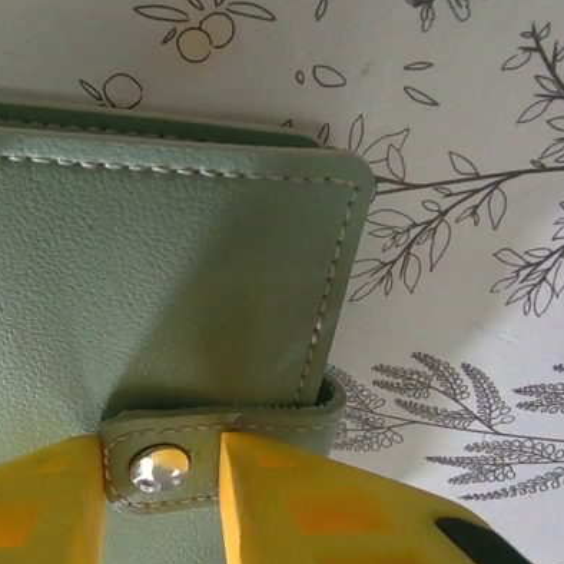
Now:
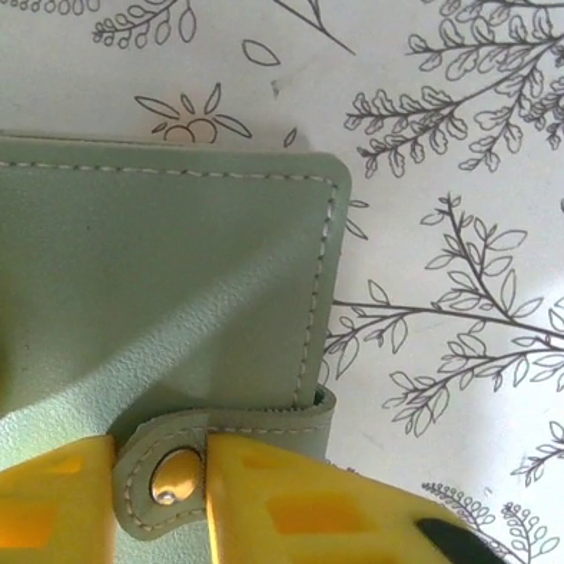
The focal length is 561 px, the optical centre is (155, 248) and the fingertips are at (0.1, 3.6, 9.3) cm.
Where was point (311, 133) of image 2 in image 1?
out of view
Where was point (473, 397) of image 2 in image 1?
out of view
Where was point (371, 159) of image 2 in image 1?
[426, 7]
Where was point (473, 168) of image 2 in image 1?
out of view
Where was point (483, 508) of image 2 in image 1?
out of view
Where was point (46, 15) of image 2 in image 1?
out of view
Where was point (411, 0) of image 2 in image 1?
out of view
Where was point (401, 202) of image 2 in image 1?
[473, 50]
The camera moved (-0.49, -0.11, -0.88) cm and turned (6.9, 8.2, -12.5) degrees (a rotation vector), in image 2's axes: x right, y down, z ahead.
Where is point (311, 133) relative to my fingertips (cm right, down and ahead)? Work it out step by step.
Match in image 1: out of view, so can't triangulate
Estimated depth ≈ 9.3 cm
Right of the camera = (x - centre x) · depth / focal length = (311 - 155) · 9.3 / 561 = 2.6 cm
Down from the camera = (y - centre y) · depth / focal length = (133 - 248) · 9.3 / 561 = -1.9 cm
Offset = (right, down, depth) - fingertips = (2.6, -1.9, 9.3) - (0.1, 3.6, 9.3) = (2.5, -5.5, 0.0) cm
Is that point where the fingertips would close? no
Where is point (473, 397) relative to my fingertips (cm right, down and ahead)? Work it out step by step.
Match in image 1: out of view, so can't triangulate
Estimated depth ≈ 10.8 cm
Right of the camera = (x - centre x) · depth / focal length = (473 - 155) · 10.8 / 561 = 6.1 cm
Down from the camera = (y - centre y) · depth / focal length = (397 - 248) · 10.8 / 561 = 2.9 cm
Offset = (right, down, depth) - fingertips = (6.1, 2.9, 10.8) - (0.1, 3.6, 9.3) = (6.0, -0.7, 1.5) cm
Is that point where the fingertips would close? no
